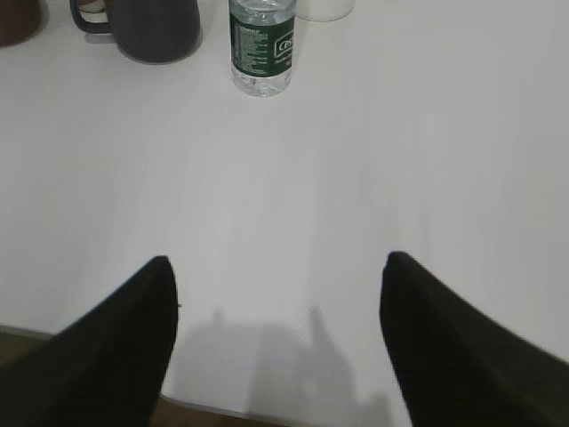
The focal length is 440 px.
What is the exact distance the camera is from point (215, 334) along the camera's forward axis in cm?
28.5

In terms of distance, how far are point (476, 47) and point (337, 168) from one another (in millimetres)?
238

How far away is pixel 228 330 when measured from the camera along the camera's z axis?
0.943 feet

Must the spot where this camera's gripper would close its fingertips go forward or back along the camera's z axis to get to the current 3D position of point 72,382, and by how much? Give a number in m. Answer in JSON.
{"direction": "back", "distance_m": 0.055}

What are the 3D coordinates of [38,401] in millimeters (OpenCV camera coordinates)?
(-34, 28, 61)

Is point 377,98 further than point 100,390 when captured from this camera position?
Yes

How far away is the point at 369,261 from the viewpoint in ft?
1.050

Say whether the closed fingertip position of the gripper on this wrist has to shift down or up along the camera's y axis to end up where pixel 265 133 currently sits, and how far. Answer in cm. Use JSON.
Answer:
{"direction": "up", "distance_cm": 8.2}

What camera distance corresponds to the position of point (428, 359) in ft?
0.293

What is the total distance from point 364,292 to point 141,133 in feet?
0.763

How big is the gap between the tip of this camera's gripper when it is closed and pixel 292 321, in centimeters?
18.0

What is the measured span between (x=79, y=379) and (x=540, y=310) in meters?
0.317

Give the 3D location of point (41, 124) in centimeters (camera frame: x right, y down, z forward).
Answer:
(-21.5, -6.4, 38.6)

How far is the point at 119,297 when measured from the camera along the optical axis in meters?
0.094

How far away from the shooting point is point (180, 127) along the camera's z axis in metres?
0.391

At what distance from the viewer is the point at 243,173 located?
1.193ft

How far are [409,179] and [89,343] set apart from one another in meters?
0.321

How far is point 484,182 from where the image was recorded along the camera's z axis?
36.5 cm

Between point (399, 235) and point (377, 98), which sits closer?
point (399, 235)

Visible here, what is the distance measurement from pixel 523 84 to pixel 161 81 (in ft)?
1.176

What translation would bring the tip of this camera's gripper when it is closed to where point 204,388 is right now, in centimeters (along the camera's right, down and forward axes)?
(-4.8, 9.0, 14.5)

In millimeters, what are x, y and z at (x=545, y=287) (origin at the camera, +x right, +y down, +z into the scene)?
(184, 64, 313)

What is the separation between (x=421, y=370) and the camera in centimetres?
9.3

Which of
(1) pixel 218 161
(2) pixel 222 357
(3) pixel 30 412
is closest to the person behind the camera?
(3) pixel 30 412

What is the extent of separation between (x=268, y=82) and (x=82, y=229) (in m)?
0.203

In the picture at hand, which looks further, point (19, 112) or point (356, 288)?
point (19, 112)

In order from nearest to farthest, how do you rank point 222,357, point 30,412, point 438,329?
point 30,412 → point 438,329 → point 222,357
